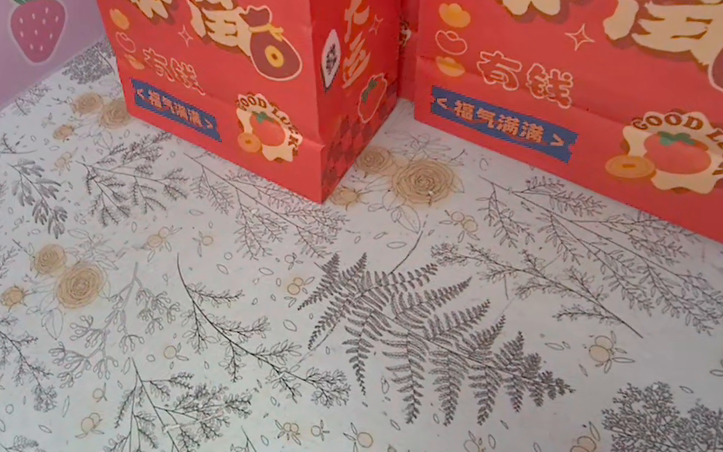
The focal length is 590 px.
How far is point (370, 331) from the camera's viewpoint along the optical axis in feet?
1.27

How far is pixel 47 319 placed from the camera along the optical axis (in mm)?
385

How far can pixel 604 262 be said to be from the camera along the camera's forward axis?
0.42 metres

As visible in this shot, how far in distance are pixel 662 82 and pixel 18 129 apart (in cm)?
50.1

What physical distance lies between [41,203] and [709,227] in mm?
471

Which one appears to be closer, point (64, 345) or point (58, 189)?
point (64, 345)

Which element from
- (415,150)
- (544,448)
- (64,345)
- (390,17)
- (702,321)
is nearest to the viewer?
(544,448)

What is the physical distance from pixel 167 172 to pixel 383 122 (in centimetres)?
18.0

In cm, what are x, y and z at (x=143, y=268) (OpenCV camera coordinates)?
(-16.3, 2.9, 41.5)

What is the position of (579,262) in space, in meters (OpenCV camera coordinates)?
(0.127, 0.023, 0.421)

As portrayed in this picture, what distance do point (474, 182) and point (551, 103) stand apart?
0.07 m

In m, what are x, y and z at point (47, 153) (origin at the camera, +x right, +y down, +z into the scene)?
(-0.288, -0.066, 0.491)

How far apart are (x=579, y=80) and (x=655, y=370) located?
0.16m

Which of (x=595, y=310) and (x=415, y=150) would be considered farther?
(x=415, y=150)

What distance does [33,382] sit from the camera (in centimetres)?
35.6

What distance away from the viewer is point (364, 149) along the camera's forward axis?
48.5 centimetres

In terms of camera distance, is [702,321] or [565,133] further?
[565,133]

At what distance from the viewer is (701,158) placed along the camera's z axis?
40.0 cm

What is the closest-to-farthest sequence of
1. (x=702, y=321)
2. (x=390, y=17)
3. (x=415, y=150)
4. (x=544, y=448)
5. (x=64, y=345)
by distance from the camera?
(x=544, y=448)
(x=64, y=345)
(x=702, y=321)
(x=390, y=17)
(x=415, y=150)

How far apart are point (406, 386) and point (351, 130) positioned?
0.18m

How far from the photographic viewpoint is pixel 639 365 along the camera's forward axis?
14.95 inches

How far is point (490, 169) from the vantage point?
47.0 cm

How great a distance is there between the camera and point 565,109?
1.394ft
